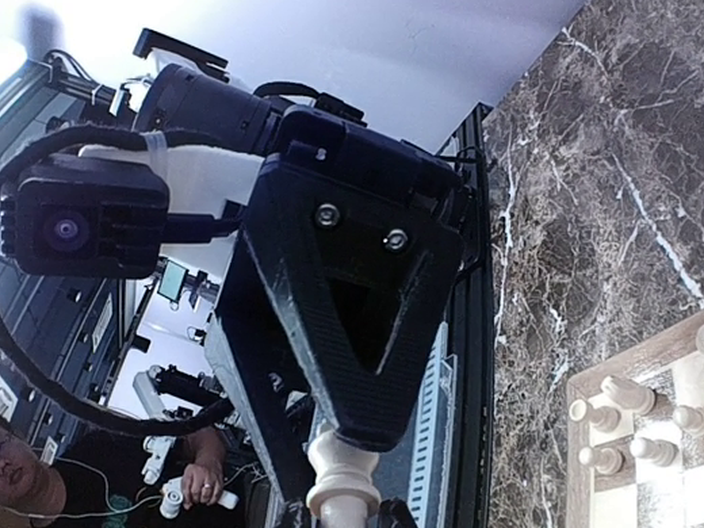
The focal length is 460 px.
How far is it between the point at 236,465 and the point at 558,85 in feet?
3.408

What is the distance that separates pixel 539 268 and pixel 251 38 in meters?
0.541

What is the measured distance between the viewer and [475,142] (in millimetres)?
650

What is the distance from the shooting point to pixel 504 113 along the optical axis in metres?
0.597

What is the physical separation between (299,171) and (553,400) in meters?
0.285

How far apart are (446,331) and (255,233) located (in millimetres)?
428

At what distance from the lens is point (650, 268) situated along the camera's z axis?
0.929 feet

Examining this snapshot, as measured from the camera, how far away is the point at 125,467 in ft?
2.809

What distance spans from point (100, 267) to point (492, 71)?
0.646 metres

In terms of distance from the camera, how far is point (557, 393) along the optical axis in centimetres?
32.5

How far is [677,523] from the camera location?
16.6cm

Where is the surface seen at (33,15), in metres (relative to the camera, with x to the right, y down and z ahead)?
(-0.566, -0.455, 0.617)

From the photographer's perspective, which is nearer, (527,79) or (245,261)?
(245,261)

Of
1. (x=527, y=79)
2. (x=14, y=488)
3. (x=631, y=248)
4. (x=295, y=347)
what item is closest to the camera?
(x=295, y=347)

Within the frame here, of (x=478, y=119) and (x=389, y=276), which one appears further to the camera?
(x=478, y=119)

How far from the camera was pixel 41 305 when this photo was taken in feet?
11.615

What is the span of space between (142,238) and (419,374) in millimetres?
92

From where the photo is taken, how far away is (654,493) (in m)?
0.188

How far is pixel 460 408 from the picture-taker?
0.437 meters

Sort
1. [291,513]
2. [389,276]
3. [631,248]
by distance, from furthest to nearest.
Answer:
[631,248] > [389,276] > [291,513]

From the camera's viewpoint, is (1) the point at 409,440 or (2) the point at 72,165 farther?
(1) the point at 409,440

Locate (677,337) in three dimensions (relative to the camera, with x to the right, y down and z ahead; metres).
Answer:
(0.186, 0.040, 0.218)

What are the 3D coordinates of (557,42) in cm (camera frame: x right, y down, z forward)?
(26.5, -28.8, 51.7)
